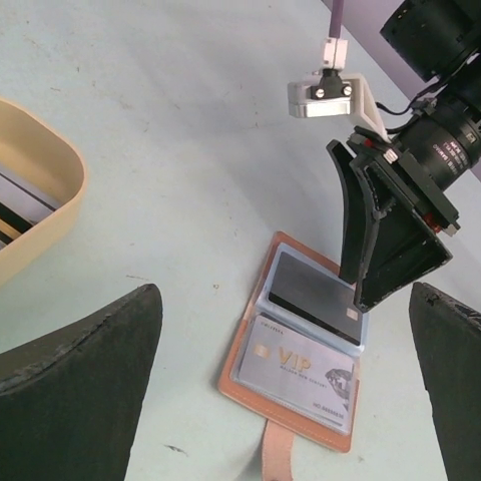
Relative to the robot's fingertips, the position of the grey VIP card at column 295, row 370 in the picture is lower.
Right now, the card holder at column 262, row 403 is 16.1 cm from the gripper tips.
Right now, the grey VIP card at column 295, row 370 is 17.4 cm from the gripper tips.
